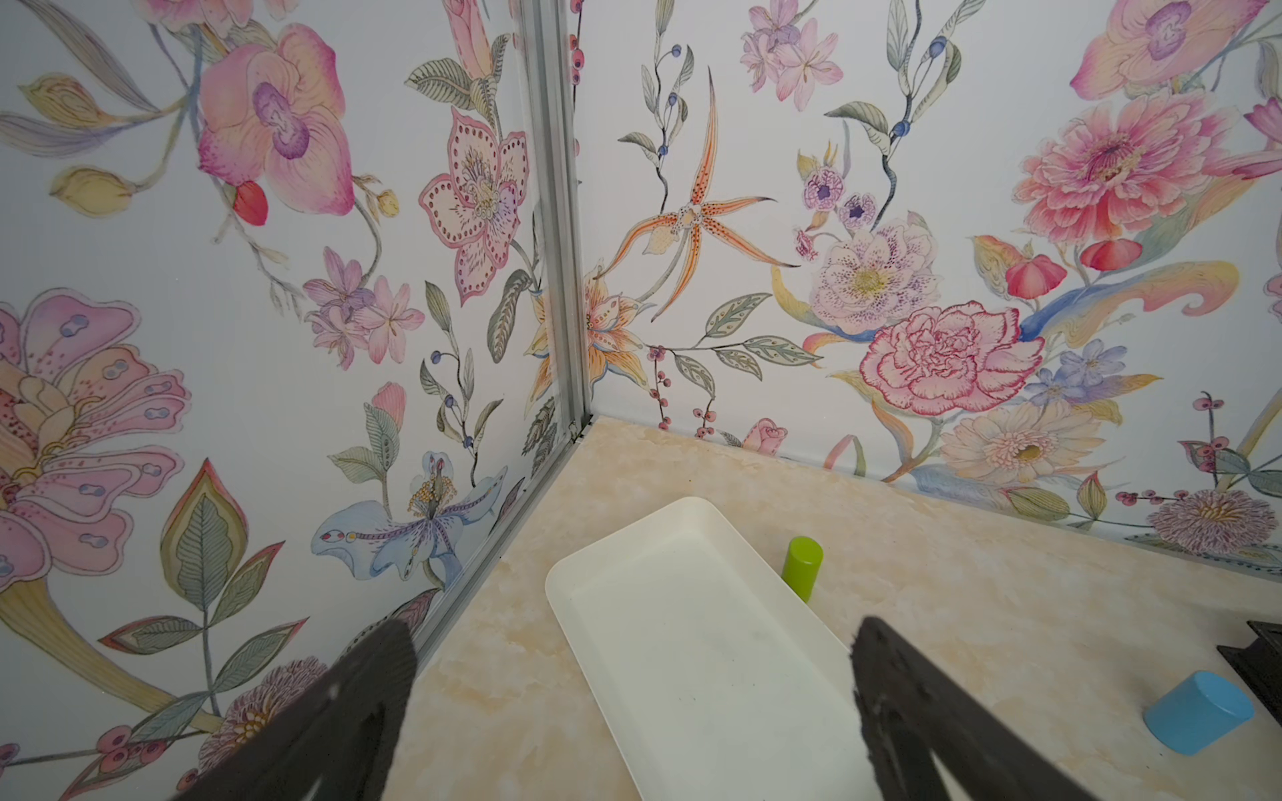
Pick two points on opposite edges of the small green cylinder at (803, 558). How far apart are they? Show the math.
Real size ≈ 4.7 cm
Edges: (793, 589), (810, 538)
Apparent size = √((810 − 793)² + (589 − 538)²) = 54 px
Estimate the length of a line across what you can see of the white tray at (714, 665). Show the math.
Real size ≈ 18.9 cm
Edges: (610, 729), (825, 627)
Apparent size = √((825 − 610)² + (729 − 627)²) = 238 px
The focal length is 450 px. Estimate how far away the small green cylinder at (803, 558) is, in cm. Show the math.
Depth = focal length × real size / apparent size = 450 × 4.7 / 54 = 39.2 cm
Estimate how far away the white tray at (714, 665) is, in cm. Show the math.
Depth = focal length × real size / apparent size = 450 × 18.9 / 238 = 35.7 cm
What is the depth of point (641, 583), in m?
0.445
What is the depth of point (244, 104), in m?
0.244
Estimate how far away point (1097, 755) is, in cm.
33.2
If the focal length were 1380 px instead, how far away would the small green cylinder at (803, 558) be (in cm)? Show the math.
Depth = focal length × real size / apparent size = 1380 × 4.7 / 54 = 120.1 cm
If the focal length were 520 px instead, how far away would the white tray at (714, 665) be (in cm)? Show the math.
Depth = focal length × real size / apparent size = 520 × 18.9 / 238 = 41.3 cm
